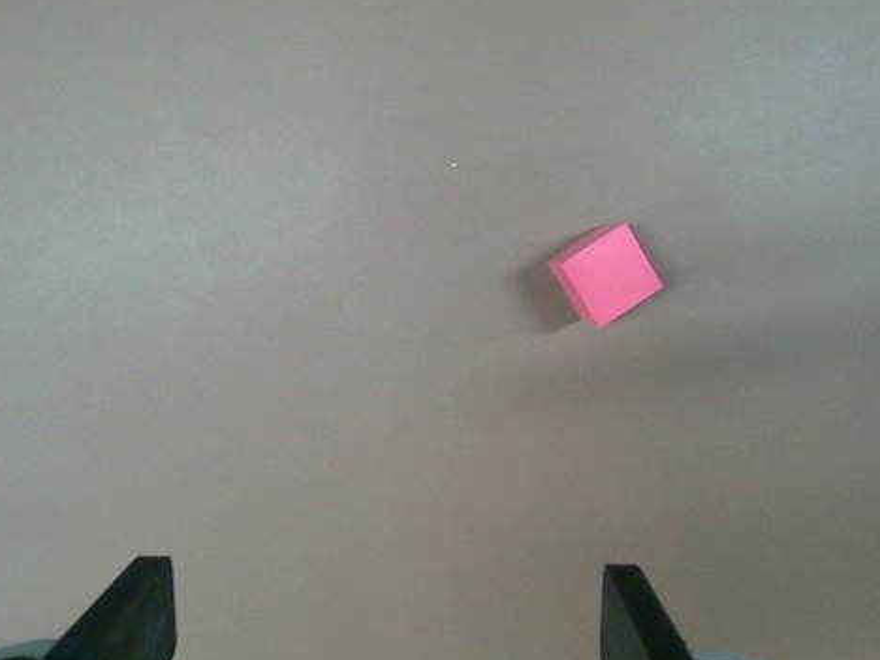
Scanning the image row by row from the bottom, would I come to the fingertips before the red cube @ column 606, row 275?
yes
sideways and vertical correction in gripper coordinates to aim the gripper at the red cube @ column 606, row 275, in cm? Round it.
right by 14; up by 7
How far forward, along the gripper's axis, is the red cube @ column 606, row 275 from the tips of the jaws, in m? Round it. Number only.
0.41
